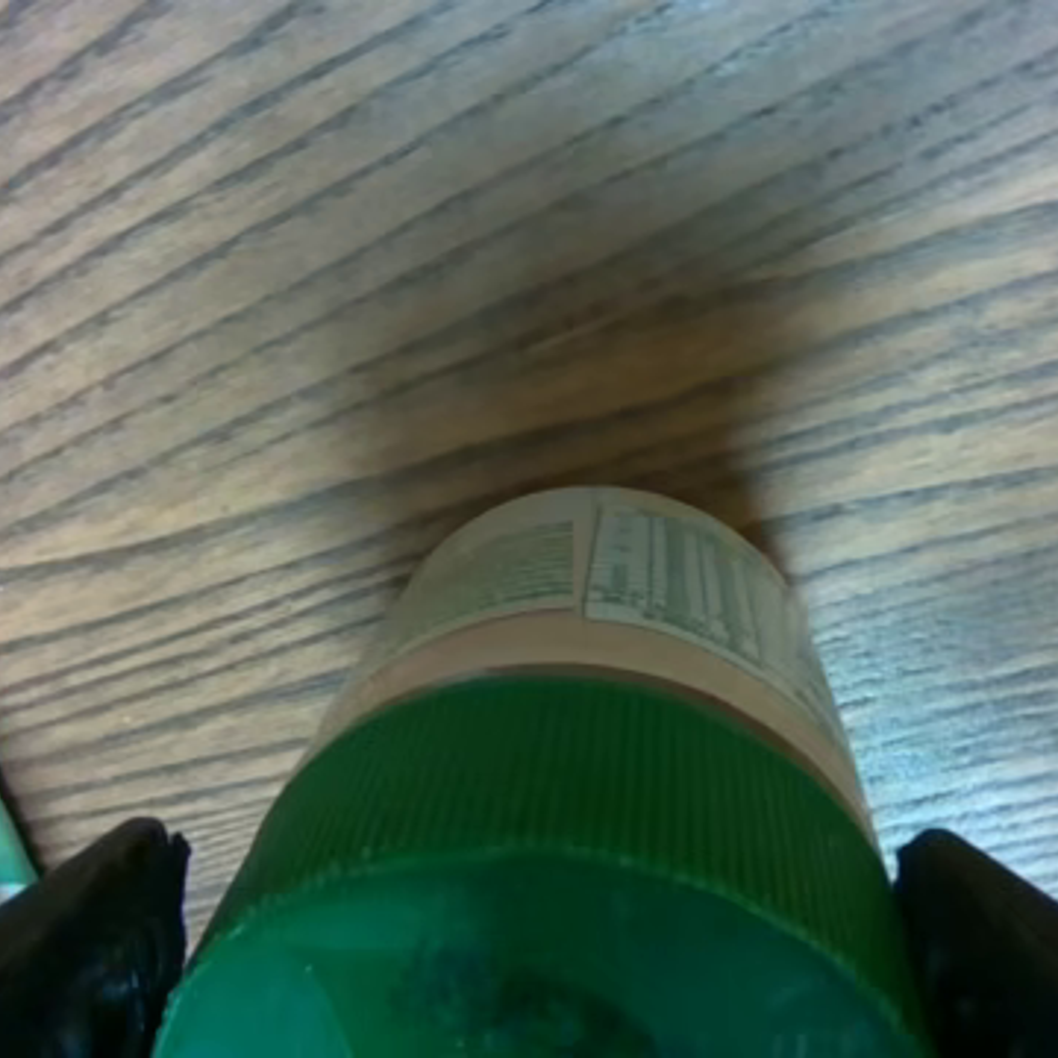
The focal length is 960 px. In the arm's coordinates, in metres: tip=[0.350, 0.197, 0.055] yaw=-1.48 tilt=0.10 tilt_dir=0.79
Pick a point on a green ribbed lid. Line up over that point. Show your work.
Green ribbed lid: pixel (556, 877)
Spot straight below the gripper: (592, 614)
Offset right in the picture ~ 0.002 m
Offset up in the picture ~ 0.018 m (measured in the arm's xy plane; from this camera angle, the point appears below the landing spot)
Picture right, in the arm's axes = (cos(yaw), sin(yaw)) = (cos(-1.48), sin(-1.48)) = (0.091, -0.996)
Picture up, in the arm's axes = (-sin(yaw), cos(yaw)) = (0.996, 0.091)
Move = offset right * picture right + offset up * picture up = 0.002 * (0.091, -0.996) + 0.018 * (0.996, 0.091) = (0.018, 0.000) m
New position = tip + move = (0.350, 0.197) + (0.018, 0.000) = (0.368, 0.197) m
Distance to move = sqrt(0.018**2 + 0.000**2) = 0.018 m
Lined up to begin with (within 0.02 m)? 0.018 < 0.02, so yes
